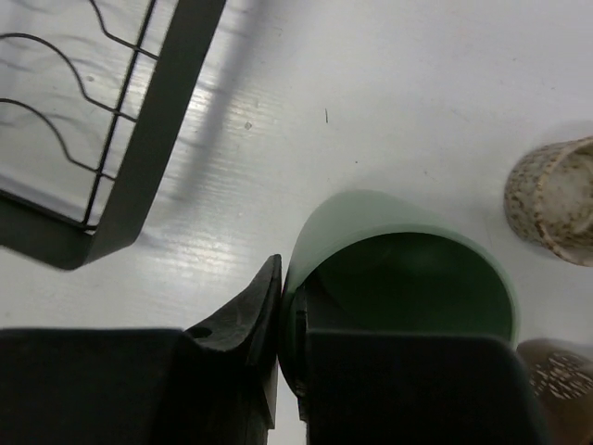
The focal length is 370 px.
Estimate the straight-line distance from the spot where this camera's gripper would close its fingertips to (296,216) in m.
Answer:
0.09

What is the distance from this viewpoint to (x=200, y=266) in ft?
0.78

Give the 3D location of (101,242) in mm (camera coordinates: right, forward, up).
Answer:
(-93, 165, -10)

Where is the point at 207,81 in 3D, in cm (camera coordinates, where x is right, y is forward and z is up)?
(-5.9, 21.9, 8.4)

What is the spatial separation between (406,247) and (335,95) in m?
0.10

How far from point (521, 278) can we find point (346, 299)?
0.14 meters

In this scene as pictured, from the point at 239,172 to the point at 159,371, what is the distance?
202 mm

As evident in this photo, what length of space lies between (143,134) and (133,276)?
113mm

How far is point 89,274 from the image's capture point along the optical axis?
0.774 ft

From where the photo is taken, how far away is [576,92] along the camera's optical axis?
0.22 m

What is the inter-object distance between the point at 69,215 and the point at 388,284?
199mm

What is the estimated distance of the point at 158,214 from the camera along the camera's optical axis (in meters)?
0.23

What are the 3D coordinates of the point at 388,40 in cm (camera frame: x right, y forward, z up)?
(5.1, 21.7, 10.8)

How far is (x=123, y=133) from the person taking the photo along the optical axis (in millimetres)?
218

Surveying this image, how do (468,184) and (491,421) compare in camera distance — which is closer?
(491,421)

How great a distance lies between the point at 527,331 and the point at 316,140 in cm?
19.3

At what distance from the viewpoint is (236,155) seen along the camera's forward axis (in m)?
0.23

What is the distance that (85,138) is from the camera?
0.722 ft

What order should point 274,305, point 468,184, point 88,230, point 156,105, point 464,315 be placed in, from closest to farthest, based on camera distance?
point 274,305, point 464,315, point 156,105, point 88,230, point 468,184

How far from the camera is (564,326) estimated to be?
0.25 meters

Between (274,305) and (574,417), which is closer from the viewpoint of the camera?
(274,305)

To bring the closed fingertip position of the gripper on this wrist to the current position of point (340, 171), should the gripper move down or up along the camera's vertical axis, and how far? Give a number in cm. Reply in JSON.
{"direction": "up", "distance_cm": 4.9}

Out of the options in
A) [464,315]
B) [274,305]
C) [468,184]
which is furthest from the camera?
[468,184]

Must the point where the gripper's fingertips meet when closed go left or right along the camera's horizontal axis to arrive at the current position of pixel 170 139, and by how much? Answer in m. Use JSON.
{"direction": "left", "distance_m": 0.066}

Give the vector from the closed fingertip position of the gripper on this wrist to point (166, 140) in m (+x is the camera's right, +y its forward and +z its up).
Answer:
(-0.066, 0.038, 0.060)

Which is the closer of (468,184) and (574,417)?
(574,417)

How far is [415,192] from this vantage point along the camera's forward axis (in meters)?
0.23
